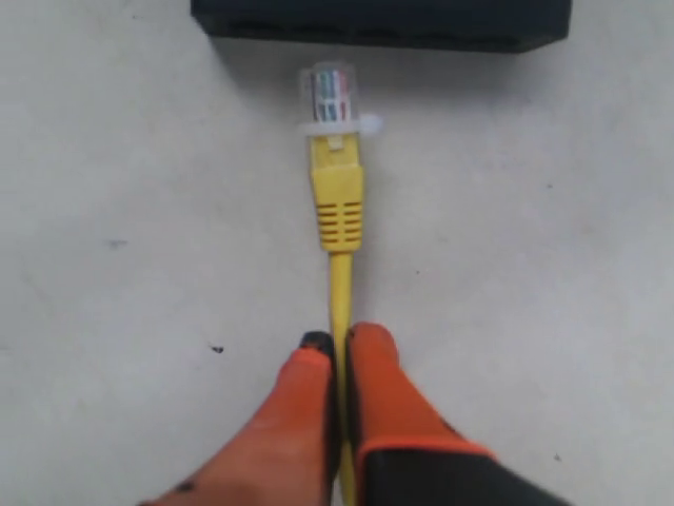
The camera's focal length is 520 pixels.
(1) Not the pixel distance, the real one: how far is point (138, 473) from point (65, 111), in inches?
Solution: 3.9 inches
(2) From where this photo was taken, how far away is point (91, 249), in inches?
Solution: 5.3 inches
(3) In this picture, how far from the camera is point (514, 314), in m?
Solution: 0.151 metres
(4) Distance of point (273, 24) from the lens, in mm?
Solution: 114 millimetres
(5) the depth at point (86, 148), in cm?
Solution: 13.1 centimetres
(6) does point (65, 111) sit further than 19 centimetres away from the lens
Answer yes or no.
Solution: no
